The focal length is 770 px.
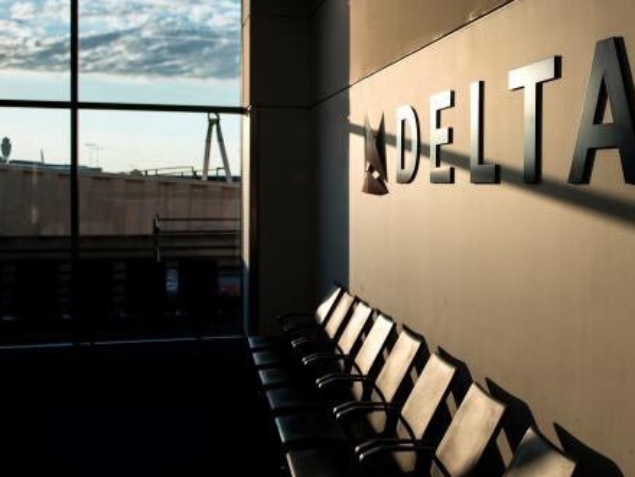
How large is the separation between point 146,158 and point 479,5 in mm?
4987

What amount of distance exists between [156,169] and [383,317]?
3.98 metres

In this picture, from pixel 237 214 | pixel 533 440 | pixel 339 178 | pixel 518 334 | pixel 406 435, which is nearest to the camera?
pixel 533 440

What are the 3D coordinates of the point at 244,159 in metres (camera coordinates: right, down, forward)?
(-0.75, -0.82, 8.09)

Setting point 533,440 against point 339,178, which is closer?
point 533,440

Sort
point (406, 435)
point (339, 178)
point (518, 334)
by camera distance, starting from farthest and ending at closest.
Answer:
point (339, 178)
point (406, 435)
point (518, 334)

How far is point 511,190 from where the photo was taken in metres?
3.31

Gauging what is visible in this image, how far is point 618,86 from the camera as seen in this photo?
8.05 ft

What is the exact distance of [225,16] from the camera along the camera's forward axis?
26.2 ft

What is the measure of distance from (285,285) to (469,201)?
4.19m

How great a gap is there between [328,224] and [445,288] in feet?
9.86

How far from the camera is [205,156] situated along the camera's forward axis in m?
8.13

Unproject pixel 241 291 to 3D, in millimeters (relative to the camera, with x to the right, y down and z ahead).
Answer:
(-804, 563, 8359)

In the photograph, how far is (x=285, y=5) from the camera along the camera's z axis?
7.68 m

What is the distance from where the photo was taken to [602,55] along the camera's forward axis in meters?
2.54

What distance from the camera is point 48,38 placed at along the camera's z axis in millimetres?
7622

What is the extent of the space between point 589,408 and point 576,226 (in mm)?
659

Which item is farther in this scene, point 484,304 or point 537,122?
point 484,304

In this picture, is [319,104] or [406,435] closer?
[406,435]

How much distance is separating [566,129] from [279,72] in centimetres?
520

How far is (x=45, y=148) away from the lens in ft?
25.6

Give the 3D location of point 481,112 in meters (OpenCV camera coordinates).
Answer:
(0.78, -0.60, 3.60)

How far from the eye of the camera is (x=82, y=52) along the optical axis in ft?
25.2
